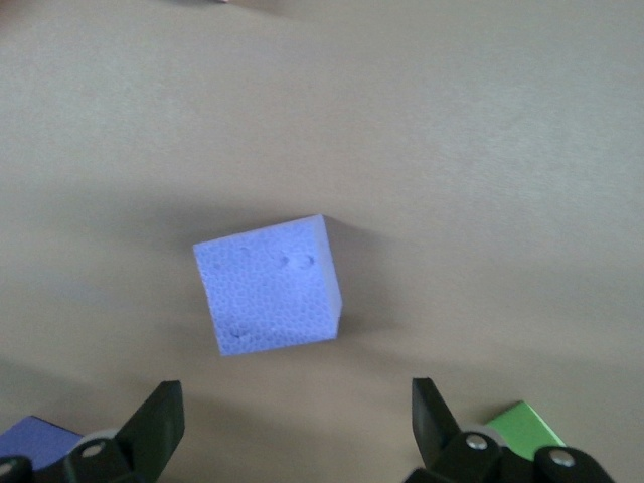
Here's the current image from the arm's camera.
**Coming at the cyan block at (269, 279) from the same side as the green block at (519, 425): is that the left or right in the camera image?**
Right

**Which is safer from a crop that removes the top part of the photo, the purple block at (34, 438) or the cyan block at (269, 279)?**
The purple block

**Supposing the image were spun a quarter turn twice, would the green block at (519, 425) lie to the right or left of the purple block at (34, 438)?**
Left

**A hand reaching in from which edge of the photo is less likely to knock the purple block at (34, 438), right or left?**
Right

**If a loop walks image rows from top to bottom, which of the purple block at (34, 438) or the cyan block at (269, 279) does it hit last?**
The purple block

